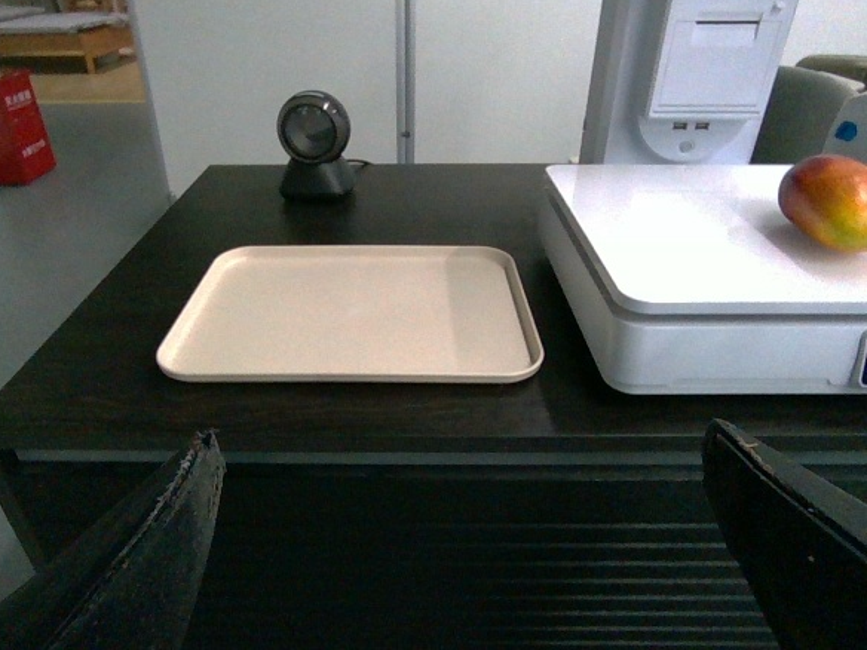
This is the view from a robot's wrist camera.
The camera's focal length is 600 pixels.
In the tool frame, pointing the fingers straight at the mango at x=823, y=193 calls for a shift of 29.2 centimeters right and 7.6 centimeters down.
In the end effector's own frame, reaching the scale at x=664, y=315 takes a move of 16.0 centimeters right, 13.2 centimeters down and 25.6 centimeters forward.
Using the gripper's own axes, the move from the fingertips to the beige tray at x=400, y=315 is 1.3 centimeters left, 20.7 centimeters down and 37.9 centimeters forward.
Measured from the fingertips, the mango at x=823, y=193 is 44.8 centimeters away.
